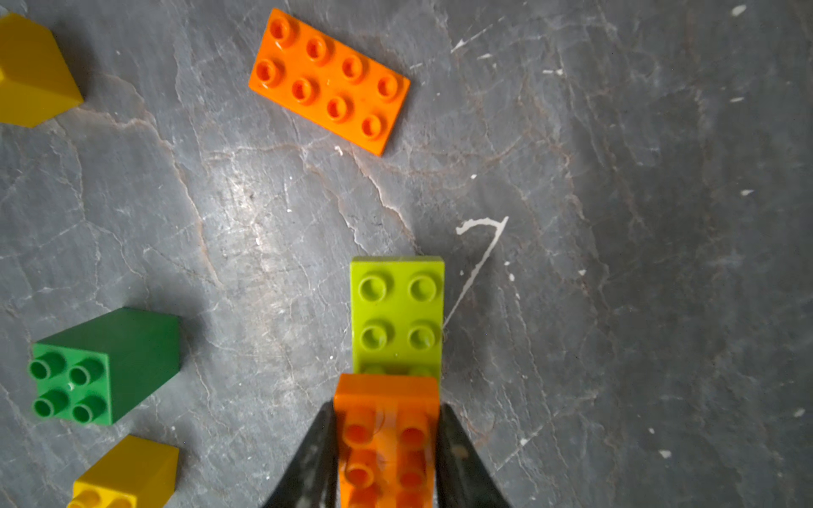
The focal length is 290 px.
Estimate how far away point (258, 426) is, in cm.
16.3
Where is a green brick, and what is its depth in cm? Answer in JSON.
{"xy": [97, 367], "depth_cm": 11.6}
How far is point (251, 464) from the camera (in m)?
0.17
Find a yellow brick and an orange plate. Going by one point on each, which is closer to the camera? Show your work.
Yellow brick: at (131, 479), depth ≈ 14.5 cm
Orange plate: at (311, 75), depth ≈ 12.0 cm
Comparison: 12.0 < 14.5
Closer to the camera: orange plate
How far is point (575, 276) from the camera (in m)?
0.14
